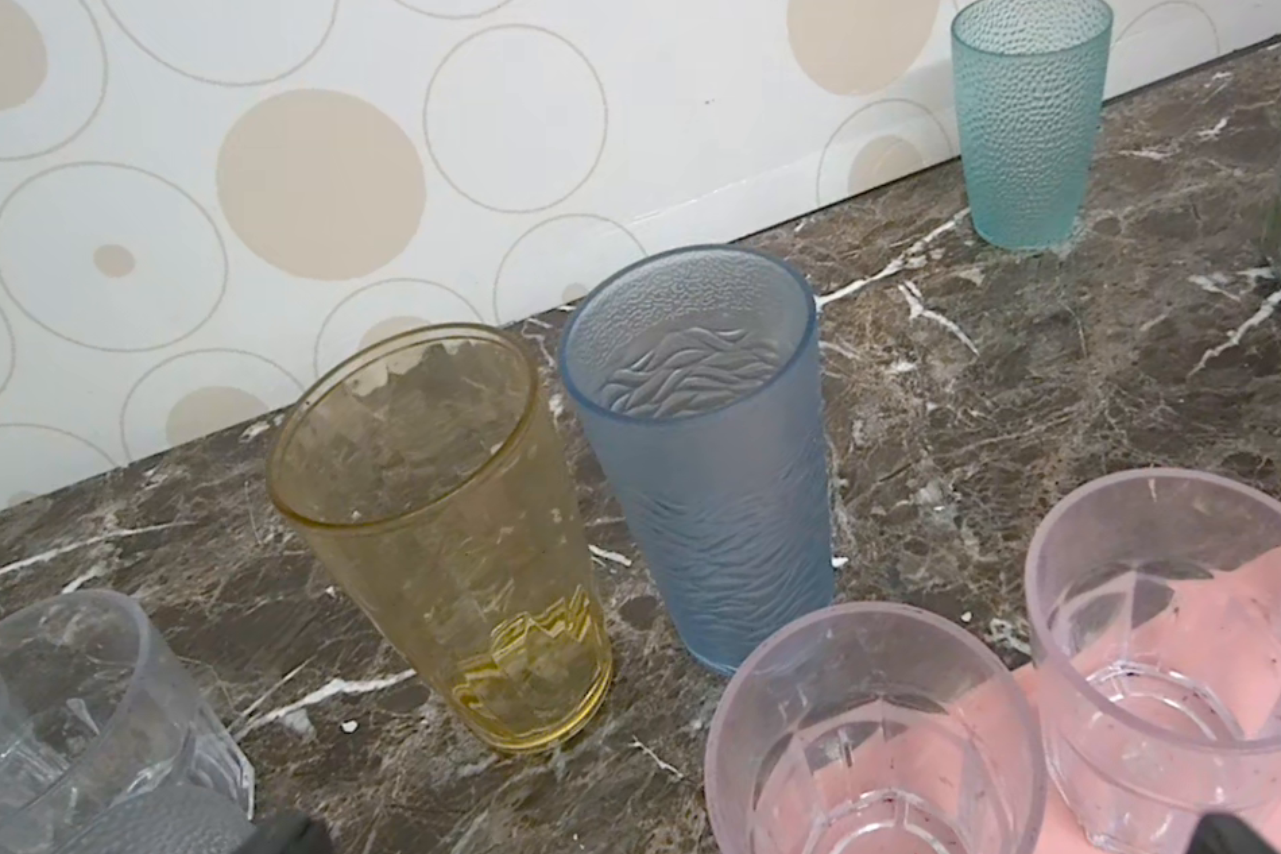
how long the tall amber tumbler @ [487, 598] in real life
[m] Return JSON.
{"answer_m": 0.145}
Would you say the tall amber tumbler @ [487, 598] is wider than 0.036 m? Return JSON.
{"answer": true}
What is the true 3D distance from the tall amber tumbler @ [487, 598] to the teal tumbler @ [1026, 170]? [m] Return JSON.
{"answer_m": 0.342}
Which one is deeper in the image, the tall amber tumbler @ [487, 598] or the teal tumbler @ [1026, 170]? Return JSON.
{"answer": "teal tumbler"}
